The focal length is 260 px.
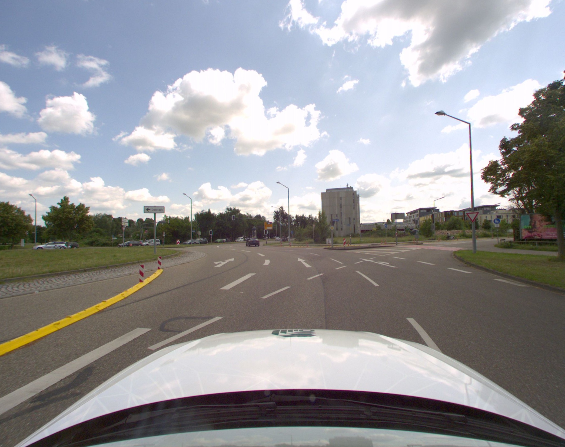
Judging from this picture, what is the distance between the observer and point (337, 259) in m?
15.1

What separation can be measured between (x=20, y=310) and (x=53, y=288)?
228 centimetres

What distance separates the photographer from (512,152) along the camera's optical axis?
14.3m

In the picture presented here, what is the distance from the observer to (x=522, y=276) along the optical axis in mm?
8136

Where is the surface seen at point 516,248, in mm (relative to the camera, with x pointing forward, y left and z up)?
(22280, -20432, -2172)

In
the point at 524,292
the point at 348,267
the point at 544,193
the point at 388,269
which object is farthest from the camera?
the point at 544,193

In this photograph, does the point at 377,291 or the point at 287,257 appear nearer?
the point at 377,291

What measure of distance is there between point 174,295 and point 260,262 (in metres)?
7.69

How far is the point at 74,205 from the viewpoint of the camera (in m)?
54.3

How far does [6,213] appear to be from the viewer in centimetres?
5107

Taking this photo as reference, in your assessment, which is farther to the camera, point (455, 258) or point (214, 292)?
point (455, 258)

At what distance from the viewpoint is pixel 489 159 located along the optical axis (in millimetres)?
14016

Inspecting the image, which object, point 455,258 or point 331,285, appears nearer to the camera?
point 331,285

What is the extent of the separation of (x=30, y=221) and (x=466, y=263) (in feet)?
256

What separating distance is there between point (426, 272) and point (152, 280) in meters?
9.57

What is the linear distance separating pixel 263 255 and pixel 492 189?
1497 centimetres

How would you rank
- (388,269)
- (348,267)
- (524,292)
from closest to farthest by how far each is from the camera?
(524,292), (388,269), (348,267)

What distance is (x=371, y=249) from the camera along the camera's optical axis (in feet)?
82.7

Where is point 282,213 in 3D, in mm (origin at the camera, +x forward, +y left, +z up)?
(78594, -190, 2942)

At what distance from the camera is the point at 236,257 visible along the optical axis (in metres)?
17.3

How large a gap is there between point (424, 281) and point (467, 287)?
1108mm

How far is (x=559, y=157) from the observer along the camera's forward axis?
1175cm

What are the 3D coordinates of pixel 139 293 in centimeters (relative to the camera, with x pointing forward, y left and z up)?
(654, 353, -172)
